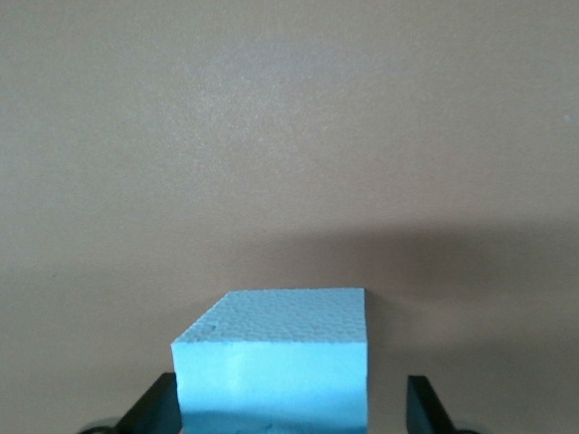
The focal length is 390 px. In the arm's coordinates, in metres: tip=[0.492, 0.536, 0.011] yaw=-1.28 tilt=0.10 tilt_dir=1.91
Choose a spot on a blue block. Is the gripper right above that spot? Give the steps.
Blue block: pixel (271, 392)
Spot straight below the gripper: (298, 384)
Gap right in the picture ≈ 0.000 m
Gap up in the picture ≈ 0.021 m (measured parallel to the ground, though from here the point appears below the landing spot)
Picture right, in the arm's axes = (cos(yaw), sin(yaw)) = (cos(-1.28), sin(-1.28)) = (0.287, -0.958)
Picture up, in the arm's axes = (-sin(yaw), cos(yaw)) = (0.958, 0.287)
Move = gap right × picture right + gap up × picture up = 0.000 × (0.287, -0.958) + 0.021 × (0.958, 0.287) = (0.020, 0.006) m
New position = tip + move = (0.492, 0.536) + (0.020, 0.006) = (0.512, 0.542) m
Distance to move = √(0.020² + 0.006²) = 0.021 m
Lined up (within 0.02 m)? 0.021 ≥ 0.02, so no
